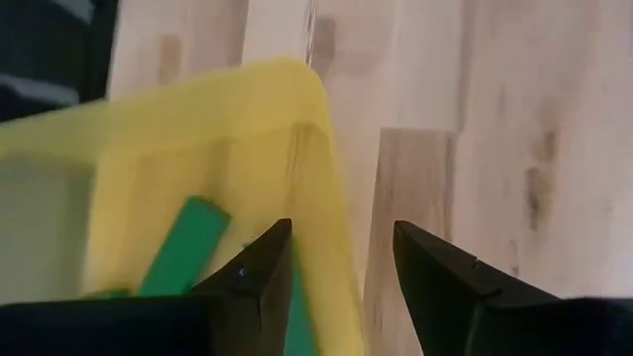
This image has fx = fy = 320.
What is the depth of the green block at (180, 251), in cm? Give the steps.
True span ≈ 2.8 cm
Edges: (164, 243), (205, 265)
Span in the image = √((205 - 164)² + (265 - 243)²) = 47 px
Distance = focal length · true span / span in the image = 320 · 2.8 / 47 = 19.1 cm
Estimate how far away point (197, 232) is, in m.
0.18
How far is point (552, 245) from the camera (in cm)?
15.9
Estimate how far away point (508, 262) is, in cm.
16.2
